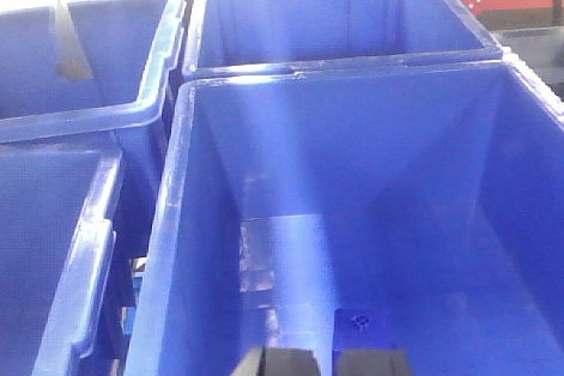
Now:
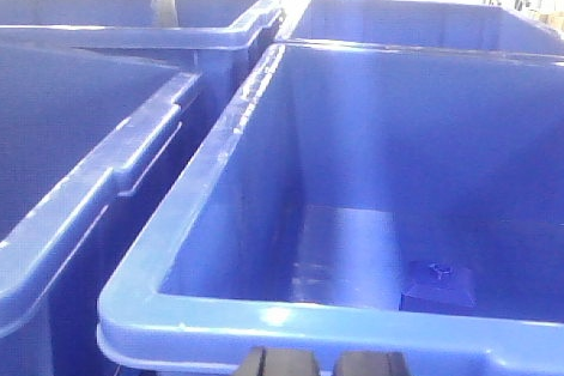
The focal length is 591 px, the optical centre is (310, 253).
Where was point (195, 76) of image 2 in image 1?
[117, 160]
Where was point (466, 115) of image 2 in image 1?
[374, 123]
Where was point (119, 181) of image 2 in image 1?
[78, 347]
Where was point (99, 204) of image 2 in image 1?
out of view
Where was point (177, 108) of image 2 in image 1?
[109, 223]
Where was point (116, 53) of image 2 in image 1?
[36, 143]
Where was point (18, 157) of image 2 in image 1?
out of view
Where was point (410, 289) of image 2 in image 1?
[338, 343]
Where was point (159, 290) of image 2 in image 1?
out of view
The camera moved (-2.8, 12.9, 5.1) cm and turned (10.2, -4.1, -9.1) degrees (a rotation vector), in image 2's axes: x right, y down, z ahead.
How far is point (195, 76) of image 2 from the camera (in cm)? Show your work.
In image 1: (117, 160)
Lens distortion: small
With the camera's turn undone = (117, 160) rotated by (-10.2, 4.1, 9.1) degrees = (174, 241)
Shift in y = 241 - 76 = 165 px
Pixels from centre = 241 - 253 = -12 px
Depth = (focal length * move down - pixels from centre * move ahead) / shift = (591 * 12.9 - (-12) * 5.1) / 165 = (7623.9 - (-61.2)) / 165 = 7685.1 / 165 = 46.6 cm
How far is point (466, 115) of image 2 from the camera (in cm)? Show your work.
In image 1: (374, 123)
Lens distortion: small
With the camera's turn undone = (374, 123) rotated by (-10.2, 4.1, 9.1) degrees = (427, 244)
Shift in y = 244 - 115 = 129 px
Pixels from centre = 244 - 253 = -9 px
Depth = (focal length * move down - pixels from centre * move ahead) / shift = (591 * 12.9 - (-9) * 5.1) / 129 = (7623.9 - (-45.9)) / 129 = 7669.8 / 129 = 59.5 cm
